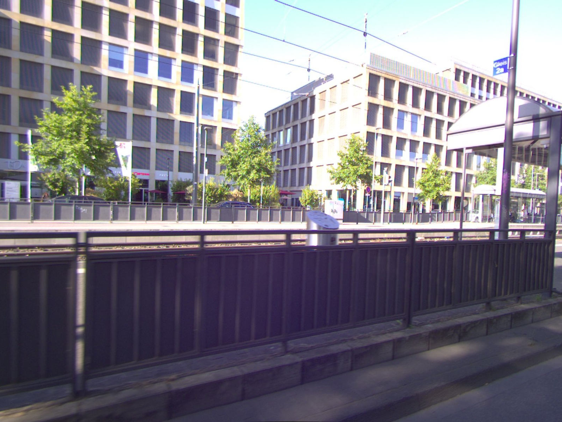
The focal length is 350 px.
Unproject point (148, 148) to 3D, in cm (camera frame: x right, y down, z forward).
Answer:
(-1627, -732, 4327)

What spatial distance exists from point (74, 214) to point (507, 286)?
15.9 m

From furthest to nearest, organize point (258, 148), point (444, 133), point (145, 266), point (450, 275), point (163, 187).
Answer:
1. point (163, 187)
2. point (258, 148)
3. point (444, 133)
4. point (145, 266)
5. point (450, 275)

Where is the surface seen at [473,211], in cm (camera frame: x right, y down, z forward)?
(1646, 6, 2893)

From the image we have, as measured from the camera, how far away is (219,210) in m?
18.1

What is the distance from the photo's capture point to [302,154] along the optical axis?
2281 inches

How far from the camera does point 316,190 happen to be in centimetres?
4628

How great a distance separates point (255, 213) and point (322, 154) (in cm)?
3580

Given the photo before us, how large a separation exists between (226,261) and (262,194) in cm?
3276

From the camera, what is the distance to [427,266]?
3.64 meters

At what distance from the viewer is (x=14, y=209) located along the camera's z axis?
46.4ft

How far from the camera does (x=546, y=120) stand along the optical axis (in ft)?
16.0

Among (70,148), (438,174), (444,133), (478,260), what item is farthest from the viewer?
(438,174)

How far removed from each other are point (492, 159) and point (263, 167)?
24.9 m

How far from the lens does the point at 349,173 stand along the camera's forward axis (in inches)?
1385

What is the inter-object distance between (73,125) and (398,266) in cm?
2611

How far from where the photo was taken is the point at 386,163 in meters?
48.1

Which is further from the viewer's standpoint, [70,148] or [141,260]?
[70,148]

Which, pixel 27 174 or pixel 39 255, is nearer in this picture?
pixel 39 255

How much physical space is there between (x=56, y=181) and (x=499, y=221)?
34.0m

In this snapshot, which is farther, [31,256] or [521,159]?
[31,256]

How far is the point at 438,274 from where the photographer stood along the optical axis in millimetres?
3742

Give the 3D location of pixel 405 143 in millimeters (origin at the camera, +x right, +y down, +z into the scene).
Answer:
(18084, -9360, 49554)
